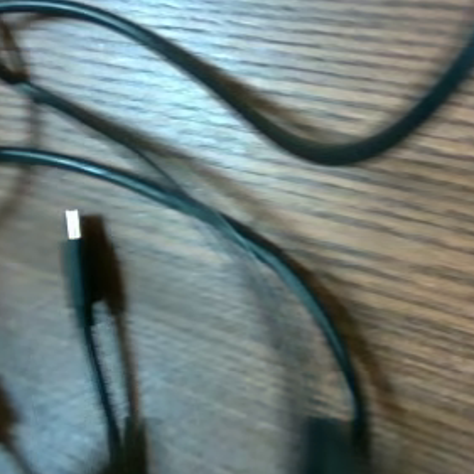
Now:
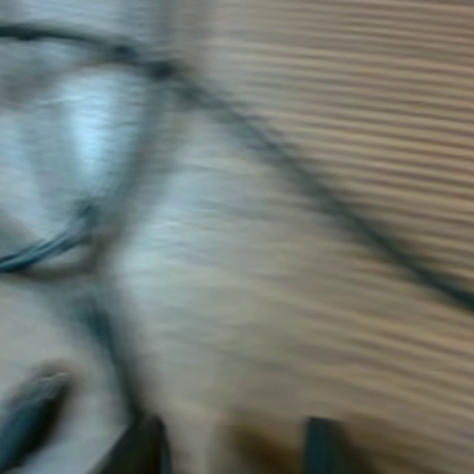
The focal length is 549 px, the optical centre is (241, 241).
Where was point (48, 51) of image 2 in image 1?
out of view
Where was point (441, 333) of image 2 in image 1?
out of view
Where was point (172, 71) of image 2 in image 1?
out of view
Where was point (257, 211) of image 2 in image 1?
[384, 19]
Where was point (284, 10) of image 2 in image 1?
out of view
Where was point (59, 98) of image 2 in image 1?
out of view
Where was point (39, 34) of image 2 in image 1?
out of view
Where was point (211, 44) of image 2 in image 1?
out of view
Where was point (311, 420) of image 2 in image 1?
on the gripper
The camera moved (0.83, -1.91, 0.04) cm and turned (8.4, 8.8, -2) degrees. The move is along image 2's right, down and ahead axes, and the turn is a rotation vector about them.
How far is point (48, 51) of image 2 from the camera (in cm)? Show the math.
Match in image 1: out of view, so can't triangulate
Estimated depth ≈ 12.4 cm
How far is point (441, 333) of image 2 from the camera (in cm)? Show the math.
Match in image 1: out of view, so can't triangulate
Estimated depth ≈ 9.8 cm
